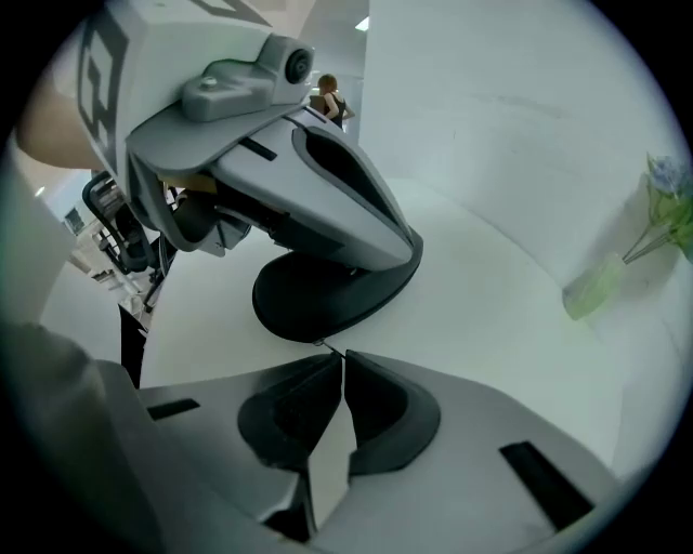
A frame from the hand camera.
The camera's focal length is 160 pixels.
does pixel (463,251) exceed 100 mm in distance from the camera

yes

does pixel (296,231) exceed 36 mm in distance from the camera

yes

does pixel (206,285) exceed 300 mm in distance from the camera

no

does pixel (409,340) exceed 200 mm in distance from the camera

no

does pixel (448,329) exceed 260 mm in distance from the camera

no

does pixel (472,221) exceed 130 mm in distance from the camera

yes

